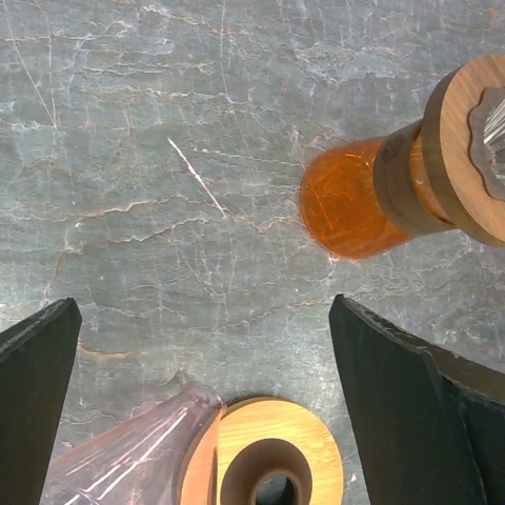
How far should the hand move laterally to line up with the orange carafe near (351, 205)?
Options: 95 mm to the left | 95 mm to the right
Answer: 95 mm to the right
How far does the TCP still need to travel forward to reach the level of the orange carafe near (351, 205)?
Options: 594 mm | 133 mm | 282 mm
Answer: 133 mm
